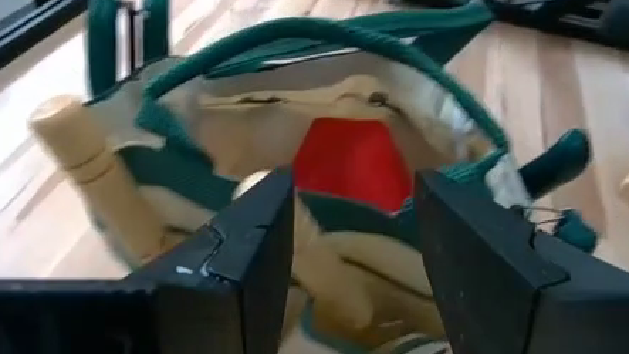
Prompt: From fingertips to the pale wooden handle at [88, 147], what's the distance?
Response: I estimate 0.094 metres.

